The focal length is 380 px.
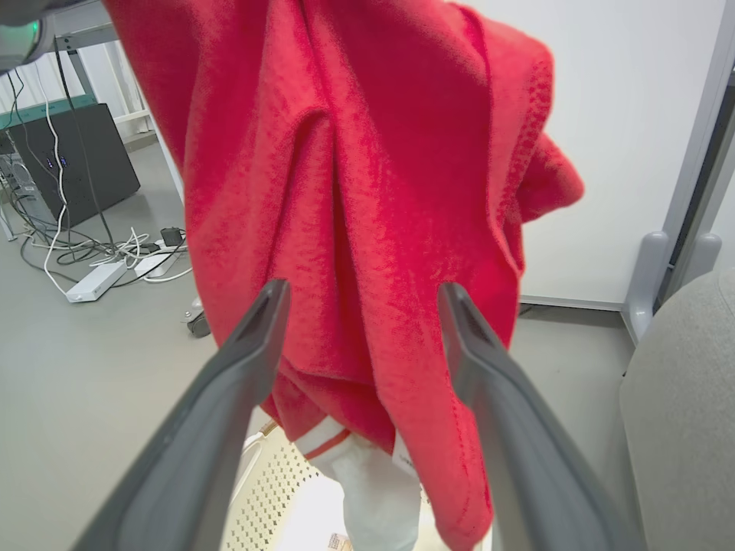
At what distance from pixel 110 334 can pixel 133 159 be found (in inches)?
90.76

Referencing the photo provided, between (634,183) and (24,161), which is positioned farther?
(24,161)

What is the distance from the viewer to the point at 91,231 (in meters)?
1.607

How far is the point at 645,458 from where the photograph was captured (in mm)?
400

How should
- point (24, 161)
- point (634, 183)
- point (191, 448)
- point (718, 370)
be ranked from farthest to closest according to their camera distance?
1. point (24, 161)
2. point (634, 183)
3. point (718, 370)
4. point (191, 448)

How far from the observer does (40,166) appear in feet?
4.938

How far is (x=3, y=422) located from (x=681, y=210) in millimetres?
1371

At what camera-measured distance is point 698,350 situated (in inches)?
13.59

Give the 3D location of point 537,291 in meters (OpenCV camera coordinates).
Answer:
(0.355, 0.033, 0.777)

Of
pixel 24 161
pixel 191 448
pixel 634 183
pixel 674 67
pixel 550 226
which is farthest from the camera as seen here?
pixel 24 161

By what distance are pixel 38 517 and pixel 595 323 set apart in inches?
43.04

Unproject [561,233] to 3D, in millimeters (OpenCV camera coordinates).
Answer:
(364, -79, 696)

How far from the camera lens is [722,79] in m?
0.502

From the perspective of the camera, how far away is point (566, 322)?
822 millimetres

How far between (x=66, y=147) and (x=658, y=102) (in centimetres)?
210.3

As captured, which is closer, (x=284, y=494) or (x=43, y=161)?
(x=284, y=494)

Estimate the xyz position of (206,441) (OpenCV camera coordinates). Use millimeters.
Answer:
(-27, 28, 62)

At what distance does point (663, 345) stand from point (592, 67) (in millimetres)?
413

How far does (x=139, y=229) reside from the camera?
1606 mm

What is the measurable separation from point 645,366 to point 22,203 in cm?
223.6

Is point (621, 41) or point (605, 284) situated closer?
point (621, 41)

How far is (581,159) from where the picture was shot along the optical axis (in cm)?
61.5

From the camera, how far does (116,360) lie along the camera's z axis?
0.875 meters
